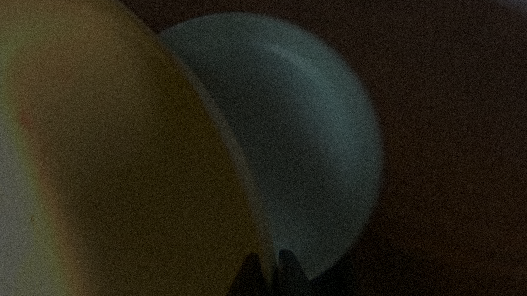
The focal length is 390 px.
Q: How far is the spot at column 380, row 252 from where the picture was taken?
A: That's 0.314 meters.
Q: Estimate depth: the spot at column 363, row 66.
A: About 0.375 meters from the camera.
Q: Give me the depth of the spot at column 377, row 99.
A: I'd say 0.367 meters.
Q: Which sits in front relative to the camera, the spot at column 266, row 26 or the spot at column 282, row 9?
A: It's the spot at column 266, row 26.
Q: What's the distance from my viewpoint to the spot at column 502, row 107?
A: The camera is 0.430 meters from the spot at column 502, row 107.
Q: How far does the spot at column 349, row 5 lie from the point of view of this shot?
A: 0.395 meters or so.
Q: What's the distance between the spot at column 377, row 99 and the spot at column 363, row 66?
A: Close to 0.036 meters.
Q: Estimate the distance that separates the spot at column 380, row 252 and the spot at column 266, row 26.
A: Just about 0.198 meters.
